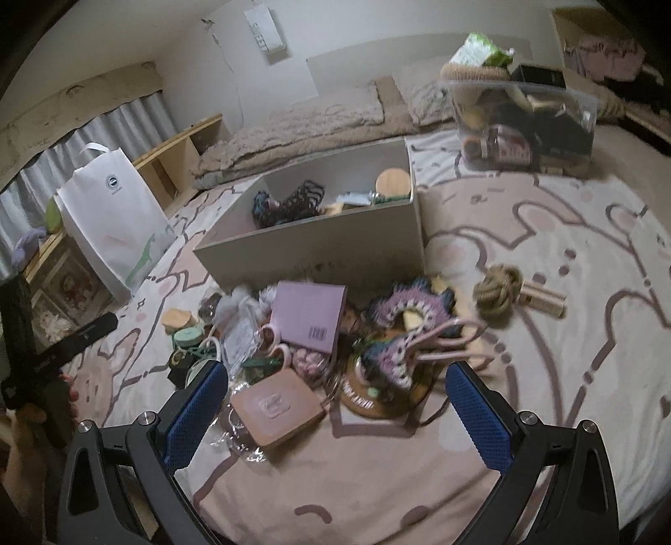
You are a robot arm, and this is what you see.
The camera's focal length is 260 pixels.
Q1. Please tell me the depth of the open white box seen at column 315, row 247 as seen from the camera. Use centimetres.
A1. 28.6

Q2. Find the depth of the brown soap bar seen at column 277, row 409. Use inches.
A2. 8.5

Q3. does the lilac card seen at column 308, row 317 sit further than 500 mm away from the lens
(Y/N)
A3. N

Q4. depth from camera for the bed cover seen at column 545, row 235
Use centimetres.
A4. 28.4

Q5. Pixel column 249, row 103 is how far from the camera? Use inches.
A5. 43.0

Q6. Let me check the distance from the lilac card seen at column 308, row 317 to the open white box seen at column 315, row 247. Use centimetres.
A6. 7.8

